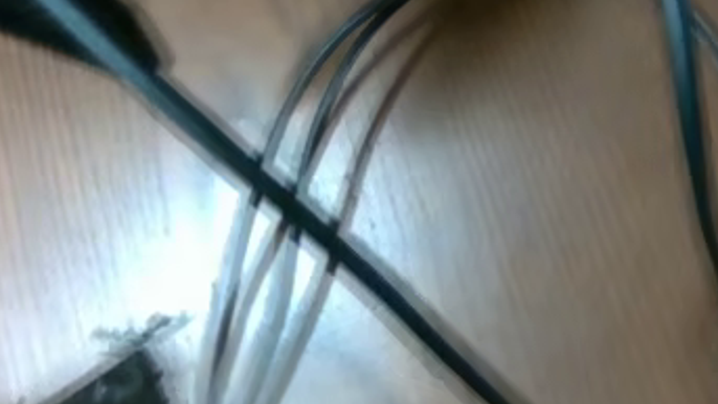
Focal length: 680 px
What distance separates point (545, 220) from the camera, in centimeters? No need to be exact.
25 centimeters

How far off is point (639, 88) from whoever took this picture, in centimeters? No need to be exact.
24 centimeters

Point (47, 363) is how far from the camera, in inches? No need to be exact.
13 inches

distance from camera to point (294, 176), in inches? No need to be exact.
11 inches

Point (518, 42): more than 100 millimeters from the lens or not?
yes

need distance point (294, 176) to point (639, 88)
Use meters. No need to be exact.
0.14 meters

